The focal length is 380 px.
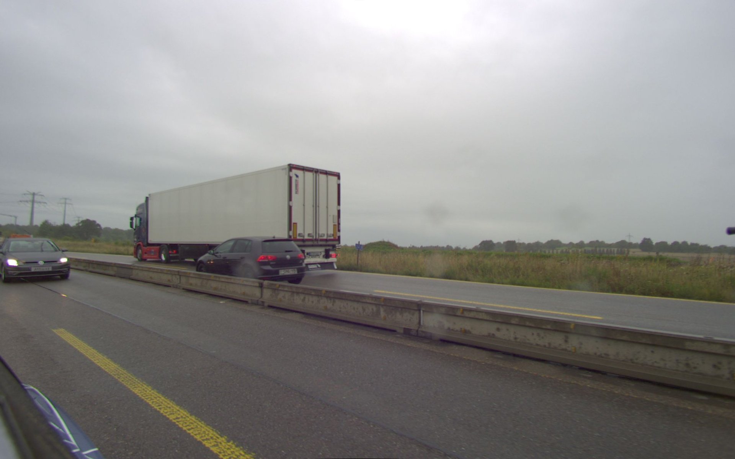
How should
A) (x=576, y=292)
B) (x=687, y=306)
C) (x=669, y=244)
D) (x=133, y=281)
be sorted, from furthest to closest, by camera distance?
(x=133, y=281) → (x=576, y=292) → (x=687, y=306) → (x=669, y=244)

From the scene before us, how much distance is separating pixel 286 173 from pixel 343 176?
6.98 ft

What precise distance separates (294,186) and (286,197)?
0.59m

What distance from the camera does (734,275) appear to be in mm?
10595

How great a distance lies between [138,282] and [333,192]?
23.3 ft

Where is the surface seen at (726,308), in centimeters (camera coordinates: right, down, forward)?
(733, 156, 768)

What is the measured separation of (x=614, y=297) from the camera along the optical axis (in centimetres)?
898

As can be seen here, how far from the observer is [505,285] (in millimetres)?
12654

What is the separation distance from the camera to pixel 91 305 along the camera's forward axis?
8.25 meters

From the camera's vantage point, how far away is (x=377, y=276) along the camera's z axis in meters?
14.3

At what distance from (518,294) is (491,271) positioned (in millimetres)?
6035

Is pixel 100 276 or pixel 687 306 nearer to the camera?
pixel 687 306

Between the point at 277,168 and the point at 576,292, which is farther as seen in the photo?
the point at 277,168

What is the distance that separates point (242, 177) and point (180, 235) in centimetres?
637

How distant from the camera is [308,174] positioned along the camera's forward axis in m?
13.1

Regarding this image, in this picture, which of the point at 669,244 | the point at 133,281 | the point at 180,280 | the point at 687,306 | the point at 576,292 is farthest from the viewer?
the point at 133,281

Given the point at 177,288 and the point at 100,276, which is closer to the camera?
the point at 177,288

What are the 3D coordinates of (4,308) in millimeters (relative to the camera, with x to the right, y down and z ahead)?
(-7473, 1636, 7990)

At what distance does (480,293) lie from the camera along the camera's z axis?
963 cm

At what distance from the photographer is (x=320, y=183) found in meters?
12.8

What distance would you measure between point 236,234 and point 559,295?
12274 mm

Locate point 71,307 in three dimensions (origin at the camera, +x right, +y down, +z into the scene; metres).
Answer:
(-6.08, 1.62, 7.99)

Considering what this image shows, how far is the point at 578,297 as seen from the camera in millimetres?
8960
